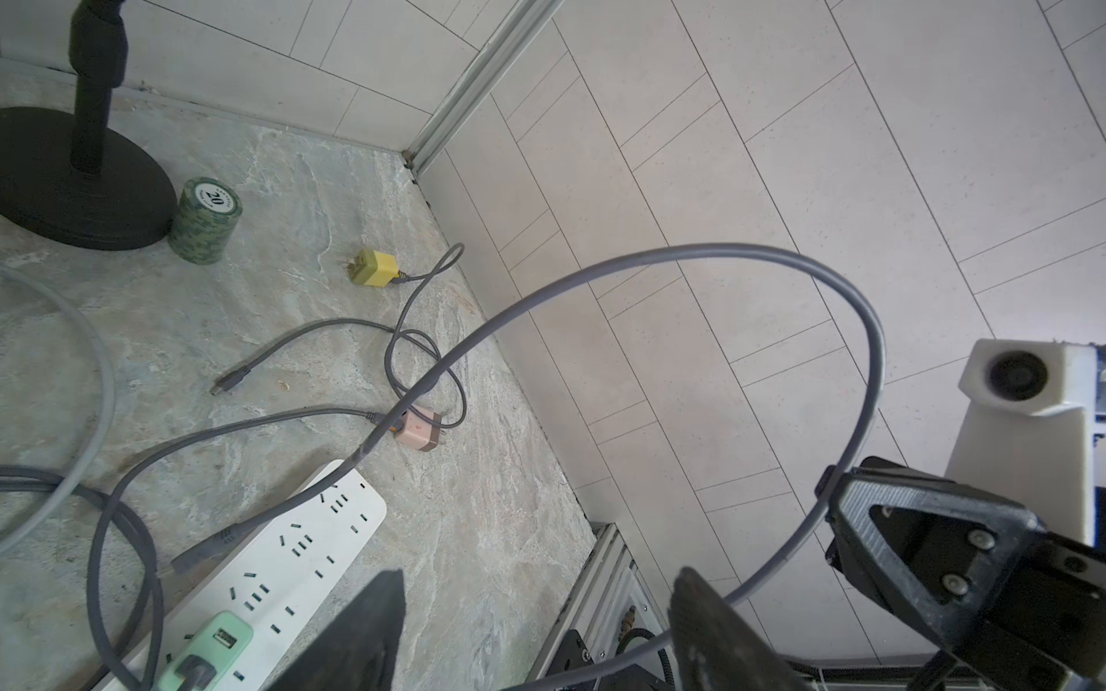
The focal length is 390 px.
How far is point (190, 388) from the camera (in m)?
0.315
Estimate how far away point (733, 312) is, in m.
0.537
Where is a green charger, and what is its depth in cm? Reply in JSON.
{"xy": [216, 644], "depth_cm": 24.7}
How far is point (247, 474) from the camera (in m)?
0.322
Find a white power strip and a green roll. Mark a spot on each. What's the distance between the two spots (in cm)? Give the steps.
White power strip: pixel (274, 579), depth ≈ 28.6 cm
Green roll: pixel (209, 209), depth ≈ 31.7 cm
Difference across the image ≈ 27.9 cm
Depth difference = 31.7 - 28.6 = 3.1 cm
Total distance = √(difference across the image² + depth difference²) = √(27.9² + 3.1²) = 28.1 cm
